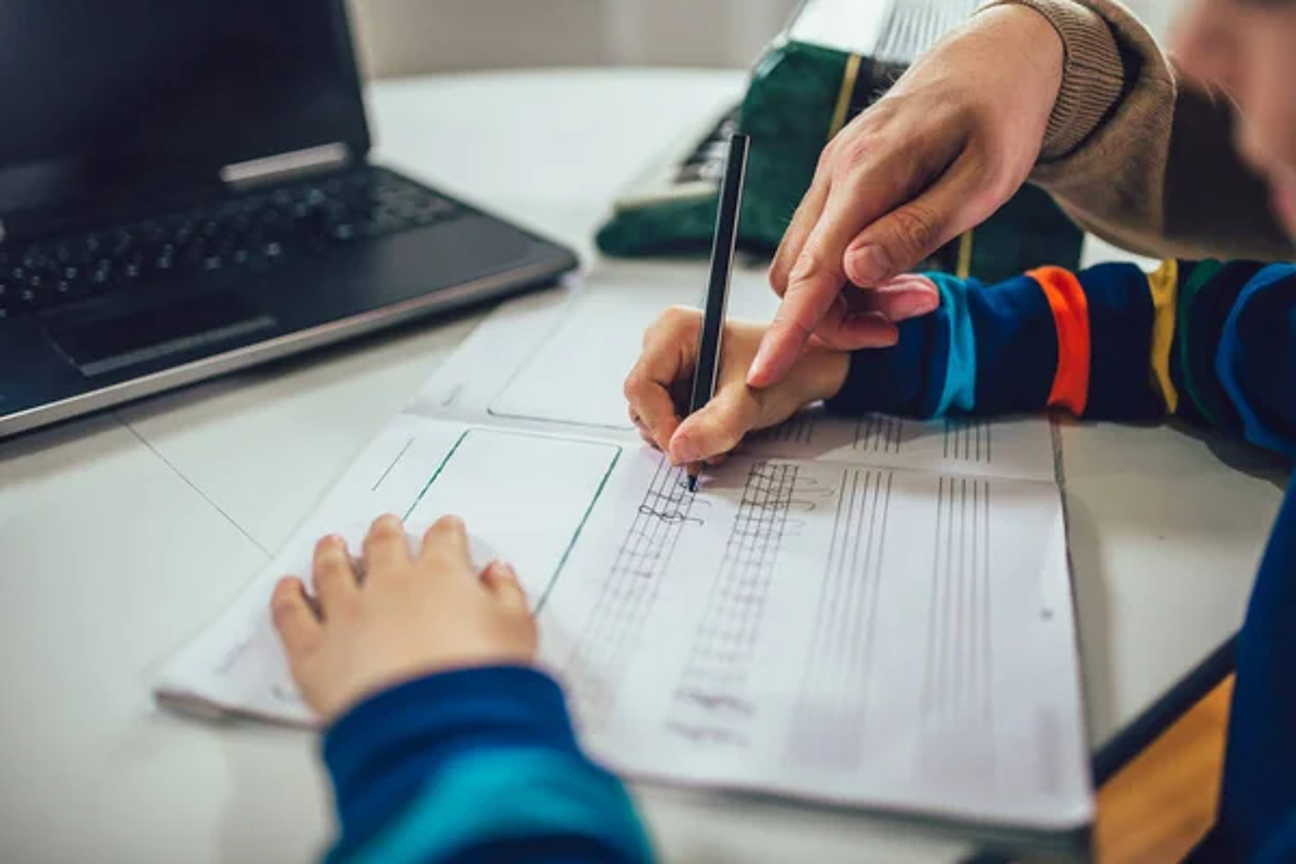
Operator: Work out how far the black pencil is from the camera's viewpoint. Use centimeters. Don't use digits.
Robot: Sixty-six centimetres.
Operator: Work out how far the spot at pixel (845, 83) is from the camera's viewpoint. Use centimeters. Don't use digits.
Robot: Eighty centimetres.
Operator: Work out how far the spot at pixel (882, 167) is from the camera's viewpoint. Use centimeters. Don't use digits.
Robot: Sixty-seven centimetres.
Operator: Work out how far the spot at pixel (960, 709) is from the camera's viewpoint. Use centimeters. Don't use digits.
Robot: Fifty-two centimetres.
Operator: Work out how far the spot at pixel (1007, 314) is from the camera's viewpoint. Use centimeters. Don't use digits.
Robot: Seventy-two centimetres.
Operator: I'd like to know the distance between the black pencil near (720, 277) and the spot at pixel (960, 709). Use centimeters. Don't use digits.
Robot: Twenty-two centimetres.
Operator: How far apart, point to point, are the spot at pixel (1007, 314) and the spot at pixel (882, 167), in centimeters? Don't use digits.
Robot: Ten centimetres.
